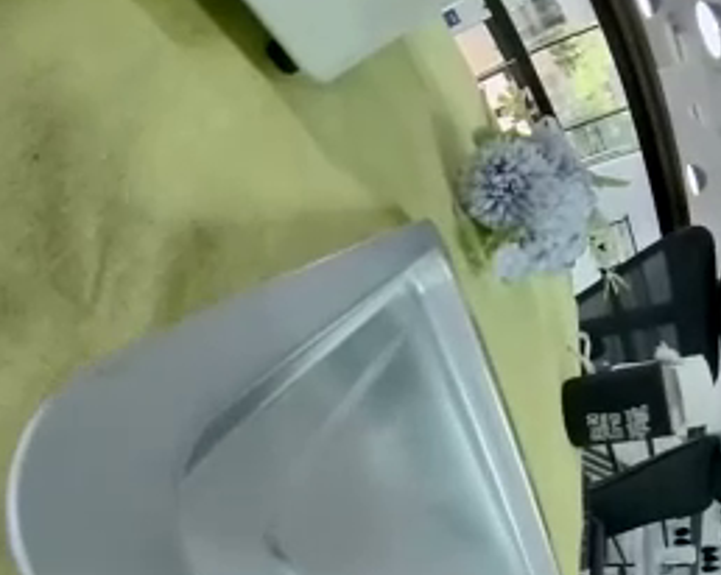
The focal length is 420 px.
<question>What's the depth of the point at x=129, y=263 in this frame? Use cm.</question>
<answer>Around 10.8 centimetres</answer>
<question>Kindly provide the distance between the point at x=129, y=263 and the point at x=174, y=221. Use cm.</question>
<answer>Around 2.0 centimetres</answer>
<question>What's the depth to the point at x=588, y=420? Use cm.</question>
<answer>Around 40.2 centimetres</answer>
